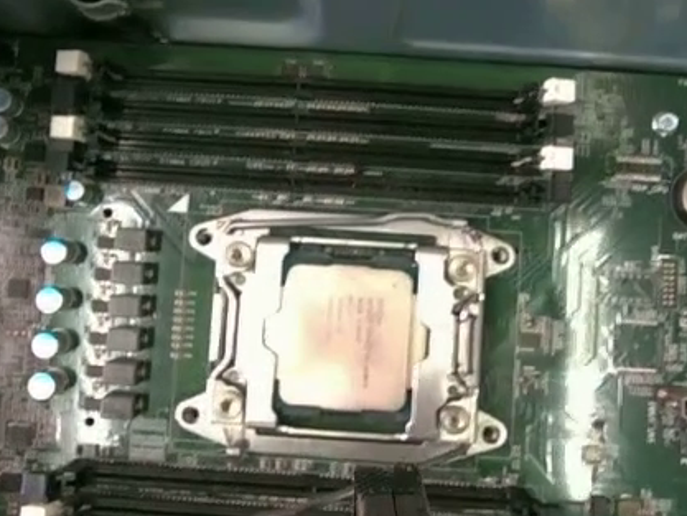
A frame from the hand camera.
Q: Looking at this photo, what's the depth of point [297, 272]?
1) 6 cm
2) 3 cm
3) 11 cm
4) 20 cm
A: 4)
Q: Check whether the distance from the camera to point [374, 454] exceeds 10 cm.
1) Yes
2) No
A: 1)
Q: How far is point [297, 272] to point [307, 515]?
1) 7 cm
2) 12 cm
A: 1)
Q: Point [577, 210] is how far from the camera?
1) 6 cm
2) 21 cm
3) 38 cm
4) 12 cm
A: 2)
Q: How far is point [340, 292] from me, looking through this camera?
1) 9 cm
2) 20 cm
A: 2)
